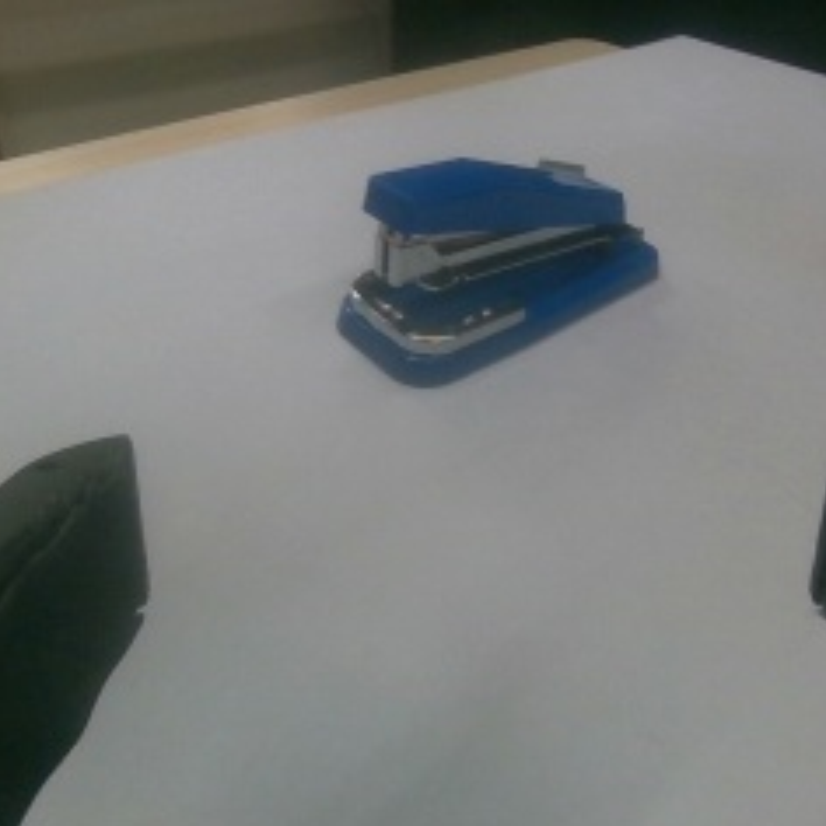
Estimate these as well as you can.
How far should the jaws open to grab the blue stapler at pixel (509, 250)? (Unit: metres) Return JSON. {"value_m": 0.07}
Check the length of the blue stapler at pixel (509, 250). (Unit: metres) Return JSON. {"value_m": 0.11}
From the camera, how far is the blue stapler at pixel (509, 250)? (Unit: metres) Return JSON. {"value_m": 0.28}
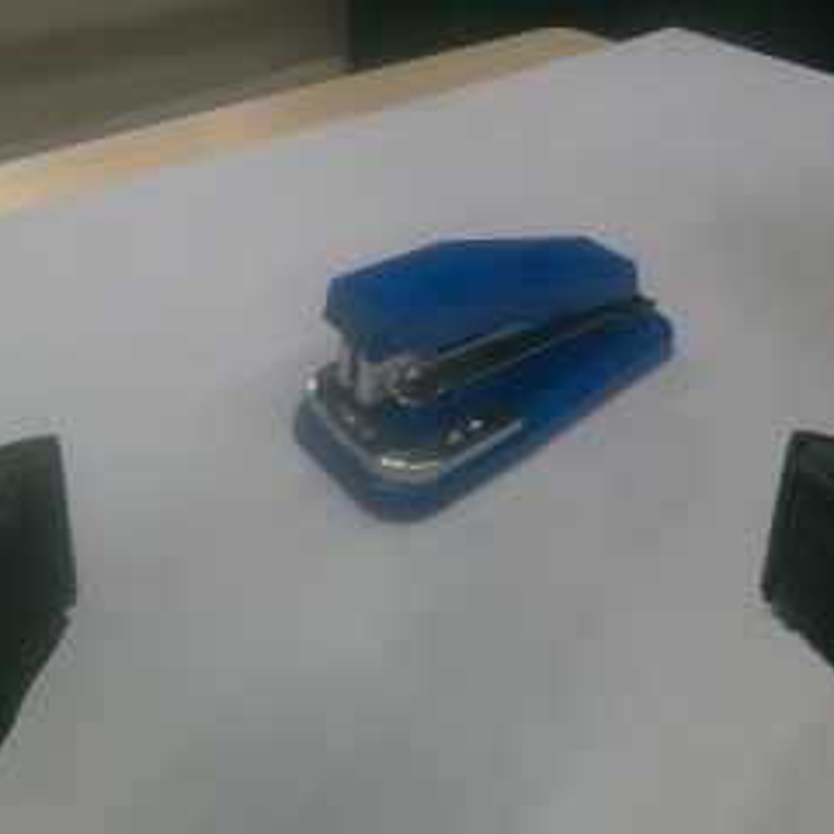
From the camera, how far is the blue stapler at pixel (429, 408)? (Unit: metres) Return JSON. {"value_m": 0.22}
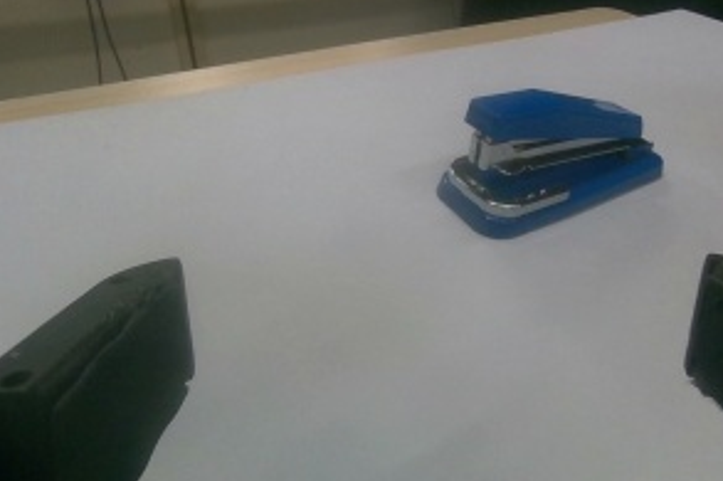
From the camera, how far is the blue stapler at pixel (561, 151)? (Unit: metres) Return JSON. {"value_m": 0.28}
